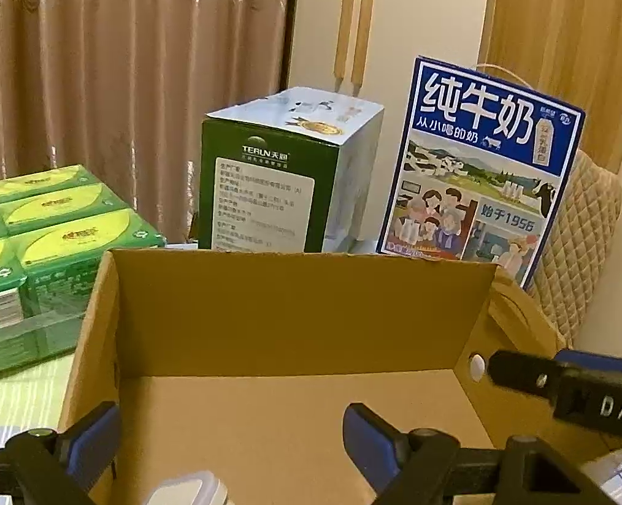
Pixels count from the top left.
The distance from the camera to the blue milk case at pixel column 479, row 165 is 55.3cm.
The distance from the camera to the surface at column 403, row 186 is 59.9cm.
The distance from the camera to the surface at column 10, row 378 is 32.6cm.
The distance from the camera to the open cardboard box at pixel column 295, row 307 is 36.1cm.
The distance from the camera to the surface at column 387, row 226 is 63.1cm.
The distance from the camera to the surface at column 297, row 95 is 53.3cm.
